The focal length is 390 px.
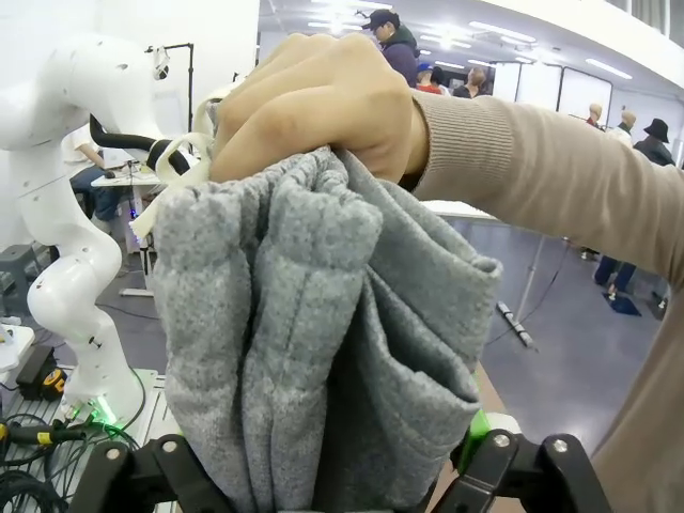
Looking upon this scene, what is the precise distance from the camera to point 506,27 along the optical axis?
13.853 ft

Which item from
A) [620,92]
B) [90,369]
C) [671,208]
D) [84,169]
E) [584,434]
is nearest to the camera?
[671,208]

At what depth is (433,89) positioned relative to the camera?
377.2cm

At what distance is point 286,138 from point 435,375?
9.2 cm

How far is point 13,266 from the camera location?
190.8 cm

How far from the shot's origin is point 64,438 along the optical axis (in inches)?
22.97

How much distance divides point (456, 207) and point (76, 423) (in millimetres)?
1775

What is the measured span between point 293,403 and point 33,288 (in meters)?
0.656

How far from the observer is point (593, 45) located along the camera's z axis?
3.643m

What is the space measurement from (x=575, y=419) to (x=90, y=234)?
2.213 m

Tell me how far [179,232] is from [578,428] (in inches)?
86.53

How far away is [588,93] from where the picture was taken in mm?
4156

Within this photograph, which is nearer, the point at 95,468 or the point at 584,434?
the point at 95,468

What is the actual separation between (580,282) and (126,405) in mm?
3582

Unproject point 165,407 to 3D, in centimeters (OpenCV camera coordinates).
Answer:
(-41.0, 32.5, 79.8)

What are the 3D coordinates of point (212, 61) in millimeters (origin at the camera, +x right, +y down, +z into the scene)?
(-1289, -2048, 3340)

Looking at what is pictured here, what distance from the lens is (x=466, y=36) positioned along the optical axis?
17.285ft

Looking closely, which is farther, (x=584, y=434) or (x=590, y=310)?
(x=590, y=310)

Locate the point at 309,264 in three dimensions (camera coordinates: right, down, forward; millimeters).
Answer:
(-6, -1, 68)

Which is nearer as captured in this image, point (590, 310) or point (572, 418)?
point (572, 418)

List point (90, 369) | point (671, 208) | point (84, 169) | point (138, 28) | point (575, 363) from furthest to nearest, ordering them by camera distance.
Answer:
point (138, 28) → point (84, 169) → point (575, 363) → point (90, 369) → point (671, 208)

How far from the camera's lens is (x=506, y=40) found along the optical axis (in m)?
4.886

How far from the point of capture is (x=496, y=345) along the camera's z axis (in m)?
2.275
